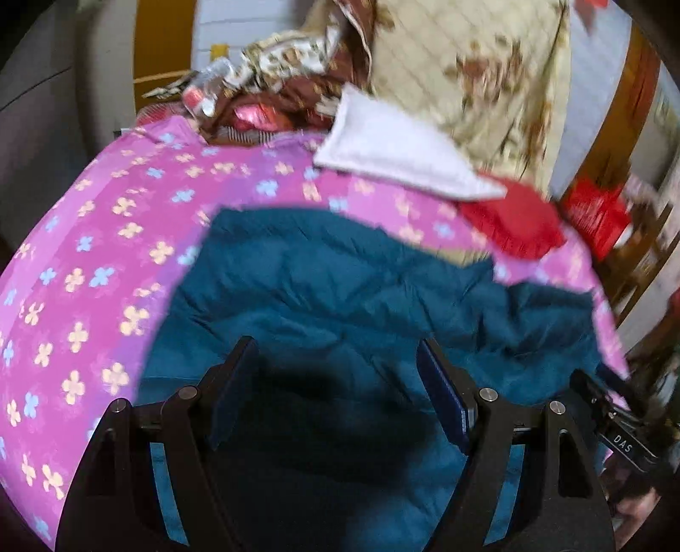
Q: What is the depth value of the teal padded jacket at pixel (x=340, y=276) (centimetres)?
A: 17.0
